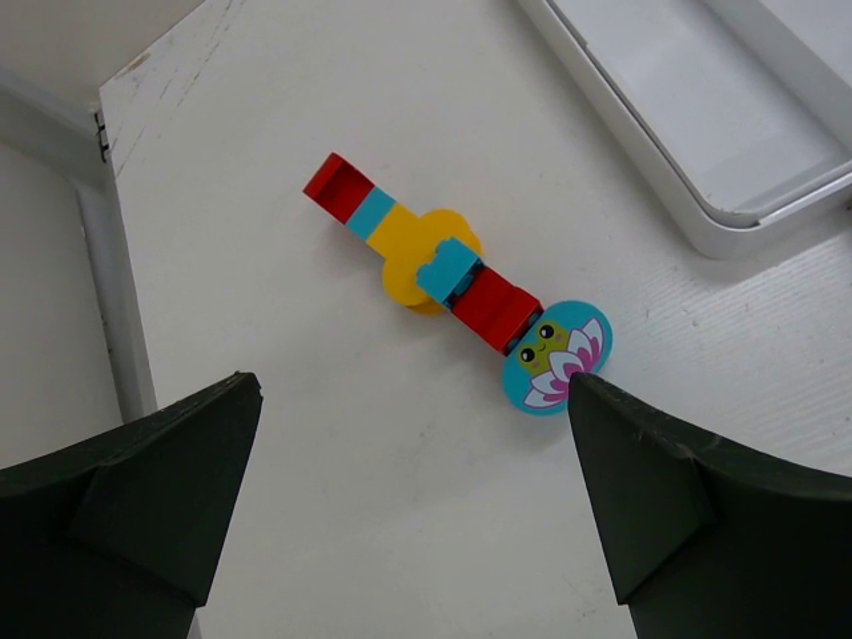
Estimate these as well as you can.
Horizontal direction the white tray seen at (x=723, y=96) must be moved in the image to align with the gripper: left.
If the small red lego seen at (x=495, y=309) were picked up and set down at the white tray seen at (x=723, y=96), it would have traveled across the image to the right.
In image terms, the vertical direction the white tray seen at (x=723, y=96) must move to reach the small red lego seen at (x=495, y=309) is down.
